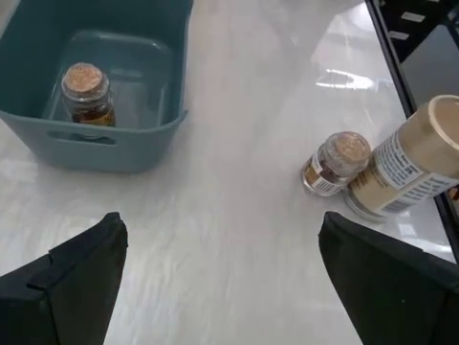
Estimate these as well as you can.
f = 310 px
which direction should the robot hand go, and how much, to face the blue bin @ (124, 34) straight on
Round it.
left 4 in / up 3 in

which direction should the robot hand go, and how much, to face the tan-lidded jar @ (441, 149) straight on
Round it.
right 6 in / up 0 in

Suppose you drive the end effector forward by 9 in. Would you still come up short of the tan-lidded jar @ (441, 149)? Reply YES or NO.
NO

